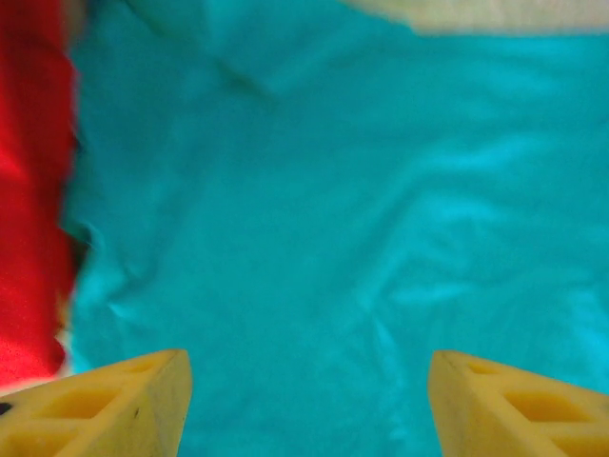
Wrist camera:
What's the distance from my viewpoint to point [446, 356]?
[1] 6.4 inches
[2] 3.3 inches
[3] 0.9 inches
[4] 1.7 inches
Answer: 2
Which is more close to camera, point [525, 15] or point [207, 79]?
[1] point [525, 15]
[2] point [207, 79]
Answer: 2
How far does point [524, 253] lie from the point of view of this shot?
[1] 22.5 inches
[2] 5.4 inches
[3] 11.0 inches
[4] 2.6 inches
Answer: 3
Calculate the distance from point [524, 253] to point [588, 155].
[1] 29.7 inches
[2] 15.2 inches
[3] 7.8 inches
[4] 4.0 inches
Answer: 4
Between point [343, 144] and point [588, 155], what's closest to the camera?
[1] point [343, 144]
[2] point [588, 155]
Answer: 1
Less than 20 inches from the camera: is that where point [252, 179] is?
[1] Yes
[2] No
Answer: 1
